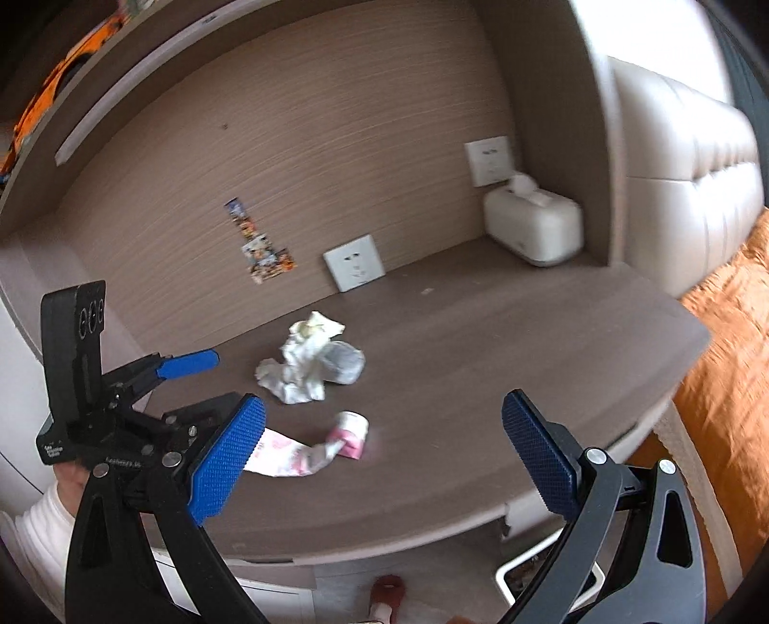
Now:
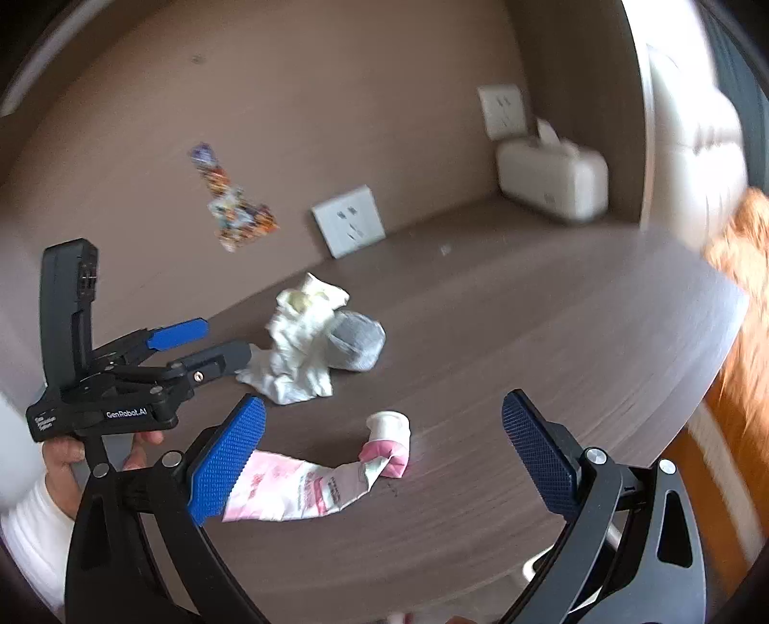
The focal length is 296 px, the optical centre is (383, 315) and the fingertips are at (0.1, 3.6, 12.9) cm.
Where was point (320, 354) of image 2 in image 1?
[319, 369]
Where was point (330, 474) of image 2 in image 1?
[309, 450]
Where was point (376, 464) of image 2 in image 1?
[337, 446]
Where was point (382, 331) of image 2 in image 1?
[362, 356]
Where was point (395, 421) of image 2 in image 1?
[353, 418]
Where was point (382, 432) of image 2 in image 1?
[343, 425]
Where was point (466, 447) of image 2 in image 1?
[404, 442]
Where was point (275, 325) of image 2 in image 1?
[286, 347]
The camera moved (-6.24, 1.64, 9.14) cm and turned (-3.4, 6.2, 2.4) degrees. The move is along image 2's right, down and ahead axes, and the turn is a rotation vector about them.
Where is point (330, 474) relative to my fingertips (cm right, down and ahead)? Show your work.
Match in image 1: (309, 450)
Lens distortion: too large to triangulate
Estimated depth ≈ 18.6 cm
Right of the camera ≈ -3.8 cm
Down from the camera ≈ 11.3 cm
From the fingertips = (right, down, depth) - fingertips = (-3.8, 11.3, 18.6) - (0.1, 3.6, 12.9) = (-3.9, 7.7, 5.7) cm
Between the fingers? no
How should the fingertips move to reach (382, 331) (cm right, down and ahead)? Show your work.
Match in image 1: (362, 356)
Lens distortion: small
Corrected for the turn = (362, 356) rotated by (3.4, -6.2, -2.4) degrees = (331, 340)
Shift in x = 331 - 382 = -51 px
Pixels from centre = 331 - 383 = -52 px
Depth = (focal length * move right - pixels from centre * move ahead) / shift = (296 * (-6.24) - (-52) * 9.14) / (-51) = (-1847.04 - (-475.28)) / (-51) = -1371.76 / (-51) = 26.9 cm
Right of the camera = (x - centre x) * depth / focal length = (382 - 383) * 26.9 / 296 = -0.1 cm
Down from the camera = (y - centre y) * depth / focal length = (331 - 315) * 26.9 / 296 = 1.5 cm
From the fingertips = (right, down, depth) - fingertips = (-0.1, 1.5, 26.9) - (0.1, 3.6, 12.9) = (-0.2, -2.1, 14.0) cm
Between the fingers? no
